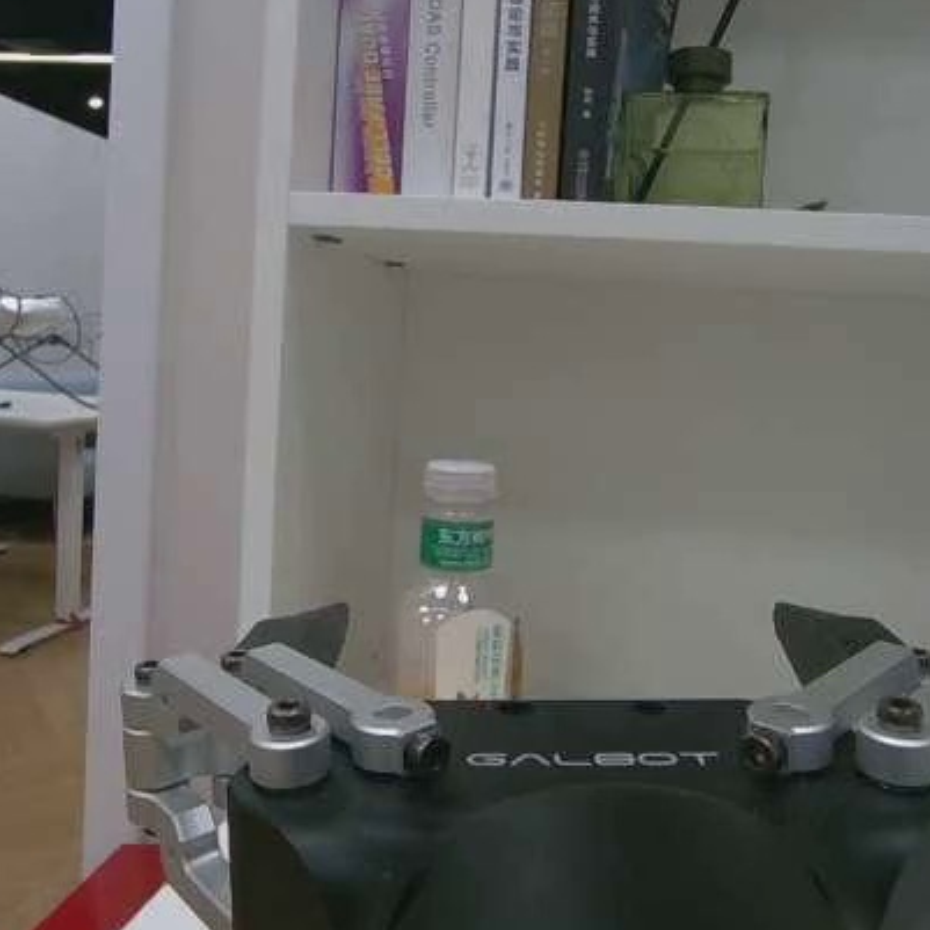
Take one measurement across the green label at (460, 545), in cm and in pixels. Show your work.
True span ≈ 3.8 cm
Edges: (420, 544), (490, 546)
Span in pixels = sqrt((490 - 420)^2 + (546 - 544)^2) = 70 px
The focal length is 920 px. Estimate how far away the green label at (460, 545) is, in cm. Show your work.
Distance from the camera = focal length * true span / span in pixels = 920 * 3.8 / 70 = 49.9 cm
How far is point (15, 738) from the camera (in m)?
2.243
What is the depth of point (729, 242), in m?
0.450
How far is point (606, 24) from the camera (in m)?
0.507
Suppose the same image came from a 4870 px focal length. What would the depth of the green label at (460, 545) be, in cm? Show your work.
Distance from the camera = focal length * true span / span in pixels = 4870 * 3.8 / 70 = 264.4 cm
